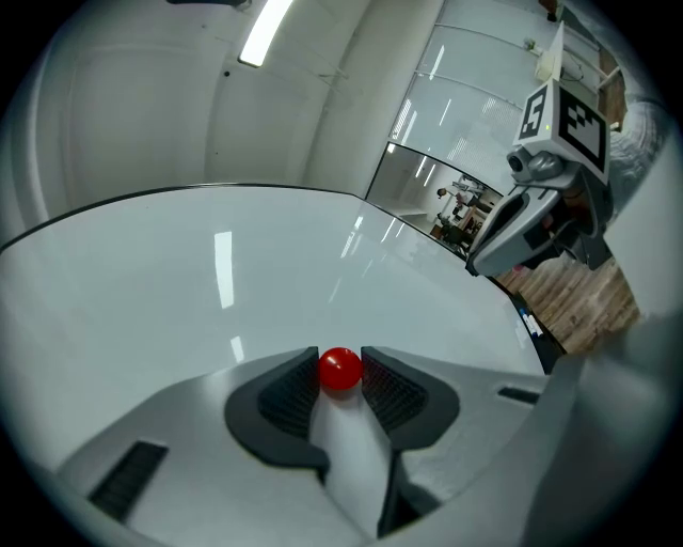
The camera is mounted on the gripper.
Which is farther from the spot the photo was taken from, the round red magnet near [342, 371] or the surface at [338, 171]? -> The surface at [338, 171], I'd say.
depth of the surface at [249, 157]
Report lengths in inches. -> I'd estimate 65.0 in.
How far into the scene is the surface at [199, 216], counting from the camera (inches)? -> It's 7.6 in away.
